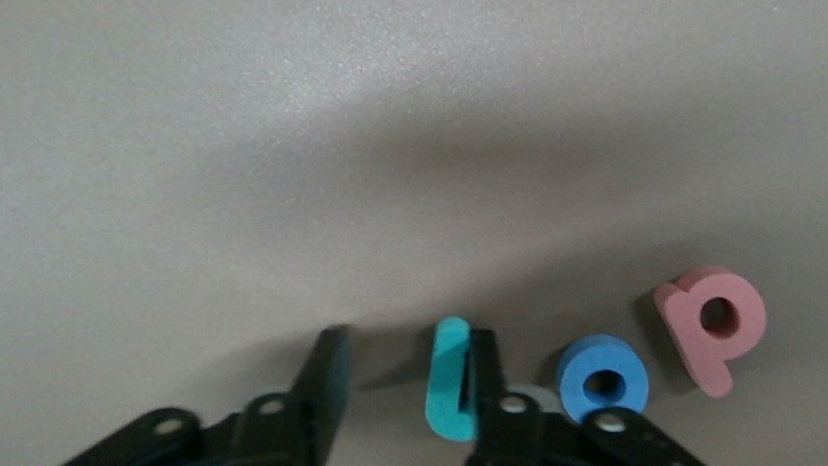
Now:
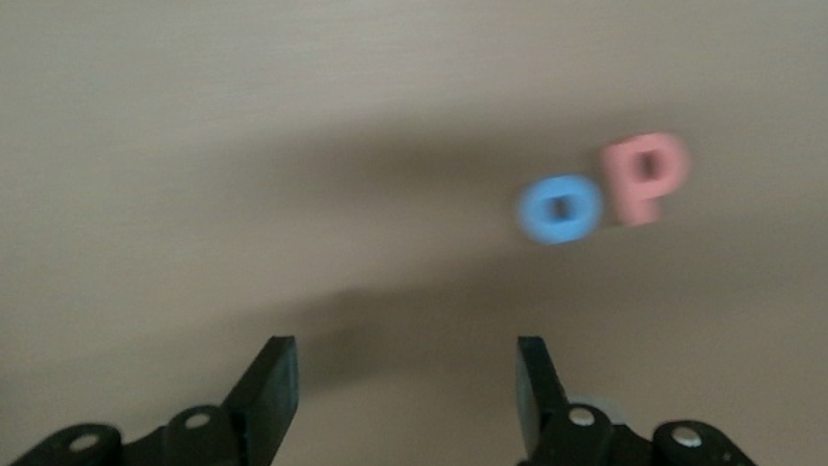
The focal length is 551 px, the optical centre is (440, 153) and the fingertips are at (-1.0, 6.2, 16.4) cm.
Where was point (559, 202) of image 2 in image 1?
[603, 375]
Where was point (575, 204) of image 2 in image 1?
[621, 378]
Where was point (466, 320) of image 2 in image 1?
out of view
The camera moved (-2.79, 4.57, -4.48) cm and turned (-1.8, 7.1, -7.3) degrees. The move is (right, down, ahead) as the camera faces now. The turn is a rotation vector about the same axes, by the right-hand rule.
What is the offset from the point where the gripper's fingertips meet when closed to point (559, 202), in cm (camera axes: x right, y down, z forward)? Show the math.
Match in image 1: (603, 375)
Lens distortion: small
Corrected for the turn = (603, 375) rotated by (1.8, -7.1, 7.3) degrees = (503, 364)
Parallax in y = 364 - 202 = 162 px
Pixels from centre = 364 - 153 = 211 px
Depth = (focal length * move down - pixels from centre * move ahead) / parallax = (551 * 4.57 - 211 * (-4.48)) / 162 = (2518.07 - (-945.28)) / 162 = 3463.35 / 162 = 21.4 cm
Right of the camera = (x - centre x) * depth / focal length = (559 - 440) * 21.4 / 551 = 4.6 cm
Down from the camera = (y - centre y) * depth / focal length = (202 - 153) * 21.4 / 551 = 1.9 cm
Offset = (right, down, depth) - fingertips = (4.6, 1.9, 21.4) - (-1.0, 6.2, 16.4) = (5.6, -4.3, 5.0) cm
Between the fingers? no
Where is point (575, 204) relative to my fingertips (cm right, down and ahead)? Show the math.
Match in image 1: (621, 378)
Lens distortion: small
Corrected for the turn = (621, 378) rotated by (1.8, -7.1, 7.3) degrees = (519, 368)
Parallax in y = 368 - 204 = 164 px
Pixels from centre = 368 - 153 = 215 px
Depth = (focal length * move down - pixels from centre * move ahead) / parallax = (551 * 4.57 - 215 * (-4.48)) / 164 = (2518.07 - (-963.2)) / 164 = 3481.27 / 164 = 21.2 cm
Right of the camera = (x - centre x) * depth / focal length = (575 - 440) * 21.2 / 551 = 5.2 cm
Down from the camera = (y - centre y) * depth / focal length = (204 - 153) * 21.2 / 551 = 2.0 cm
Offset = (right, down, depth) - fingertips = (5.2, 2.0, 21.2) - (-1.0, 6.2, 16.4) = (6.2, -4.2, 4.8) cm
Between the fingers? no
